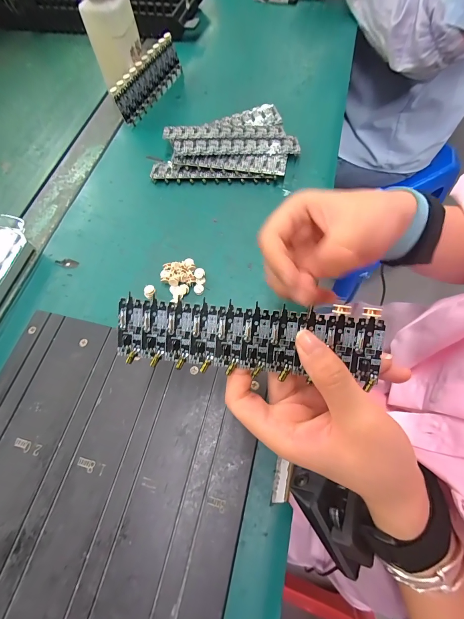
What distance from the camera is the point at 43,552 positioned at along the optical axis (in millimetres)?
194

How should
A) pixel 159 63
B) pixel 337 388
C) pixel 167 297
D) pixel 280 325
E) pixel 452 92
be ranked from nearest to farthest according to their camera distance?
1. pixel 337 388
2. pixel 280 325
3. pixel 167 297
4. pixel 159 63
5. pixel 452 92

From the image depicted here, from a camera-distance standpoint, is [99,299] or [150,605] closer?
[150,605]

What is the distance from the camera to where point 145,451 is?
218 mm

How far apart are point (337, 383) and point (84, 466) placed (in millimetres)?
197

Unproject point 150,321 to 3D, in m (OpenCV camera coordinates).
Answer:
(-0.050, 0.008, 0.176)

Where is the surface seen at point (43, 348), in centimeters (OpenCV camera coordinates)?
(-17.1, 3.6, 25.7)

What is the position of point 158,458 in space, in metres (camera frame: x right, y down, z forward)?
(-0.056, 0.113, 0.216)

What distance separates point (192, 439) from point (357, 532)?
0.123 m

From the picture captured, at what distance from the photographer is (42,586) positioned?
186mm

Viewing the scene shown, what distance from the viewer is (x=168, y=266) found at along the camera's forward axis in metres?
0.297

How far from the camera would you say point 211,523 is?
19.8 centimetres

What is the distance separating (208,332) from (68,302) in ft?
0.643

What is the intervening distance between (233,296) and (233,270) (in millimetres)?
30

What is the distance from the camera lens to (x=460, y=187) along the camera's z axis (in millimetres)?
290

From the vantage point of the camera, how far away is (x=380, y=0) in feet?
1.483

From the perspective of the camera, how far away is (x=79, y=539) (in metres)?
0.195

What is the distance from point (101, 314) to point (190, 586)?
227 mm

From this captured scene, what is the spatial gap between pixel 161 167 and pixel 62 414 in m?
0.300

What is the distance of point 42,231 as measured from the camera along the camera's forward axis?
327mm

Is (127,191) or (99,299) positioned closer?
(99,299)

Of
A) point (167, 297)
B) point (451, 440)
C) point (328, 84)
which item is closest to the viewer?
point (451, 440)

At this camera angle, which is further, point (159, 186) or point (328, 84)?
point (328, 84)
